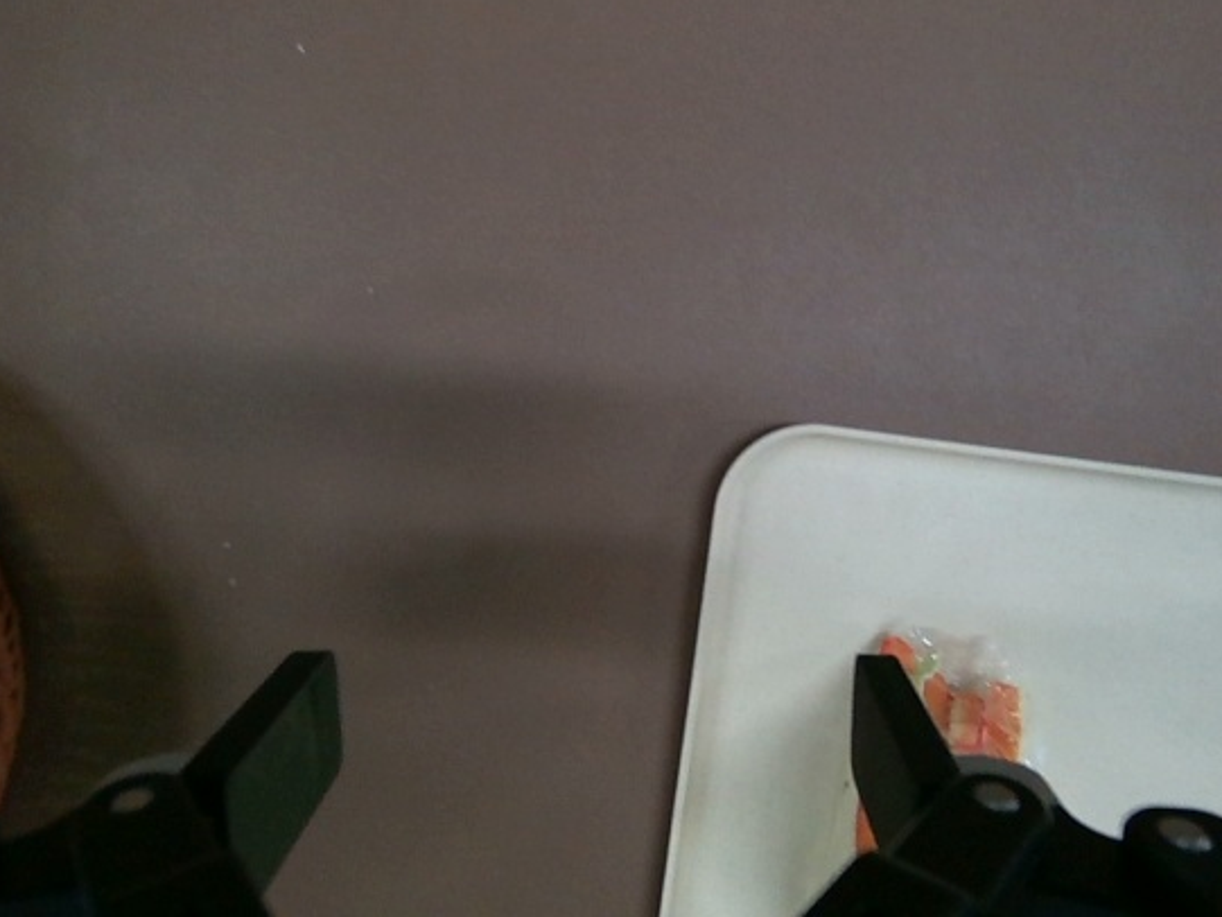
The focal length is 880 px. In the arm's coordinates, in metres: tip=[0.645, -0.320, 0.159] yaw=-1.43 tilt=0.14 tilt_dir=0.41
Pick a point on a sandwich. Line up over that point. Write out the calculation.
Sandwich: at (956, 671)
Going straight down, the gripper lands at: (648, 518)
Offset right in the picture ~ 0.111 m
Offset up in the picture ~ -0.057 m
Picture right, in the arm's axes = (cos(yaw), sin(yaw)) = (cos(-1.43), sin(-1.43)) = (0.140, -0.990)
Picture up, in the arm's axes = (-sin(yaw), cos(yaw)) = (0.990, 0.140)
Move = offset right * picture right + offset up * picture up = 0.111 * (0.140, -0.990) + (-0.057) * (0.990, 0.140) = (-0.041, -0.118) m
Target = tip + move = (0.645, -0.320) + (-0.041, -0.118) = (0.604, -0.438) m
Distance to move = sqrt((-0.041)**2 + (-0.118)**2) = 0.125 m
Already lined up (within 0.02 m)? 0.125 >= 0.02, so no
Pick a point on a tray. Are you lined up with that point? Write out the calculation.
Tray: at (1135, 581)
Going straight down, the gripper lands at: (648, 518)
Offset right in the picture ~ 0.174 m
Offset up in the picture ~ -0.024 m
Picture right, in the arm's axes = (cos(yaw), sin(yaw)) = (cos(-1.43), sin(-1.43)) = (0.140, -0.990)
Picture up, in the arm's axes = (-sin(yaw), cos(yaw)) = (0.990, 0.140)
Move = offset right * picture right + offset up * picture up = 0.174 * (0.140, -0.990) + (-0.024) * (0.990, 0.140) = (0.001, -0.176) m
Target = tip + move = (0.645, -0.320) + (0.001, -0.176) = (0.646, -0.496) m
Distance to move = sqrt(0.001**2 + (-0.176)**2) = 0.176 m
Lined up (within 0.02 m)? 0.176 >= 0.02, so no
